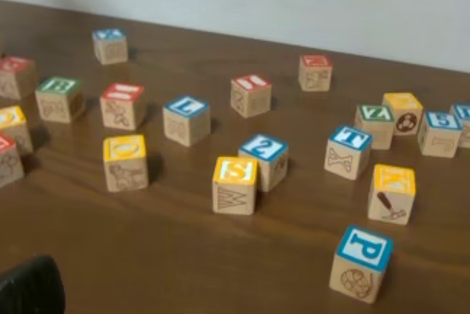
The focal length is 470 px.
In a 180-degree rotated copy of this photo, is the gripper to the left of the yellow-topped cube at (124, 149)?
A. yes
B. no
A
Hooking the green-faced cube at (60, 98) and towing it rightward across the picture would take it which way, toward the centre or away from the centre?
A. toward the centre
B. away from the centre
A
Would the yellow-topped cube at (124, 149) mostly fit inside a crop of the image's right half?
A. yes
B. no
B
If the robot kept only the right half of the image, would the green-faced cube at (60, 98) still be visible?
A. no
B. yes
A
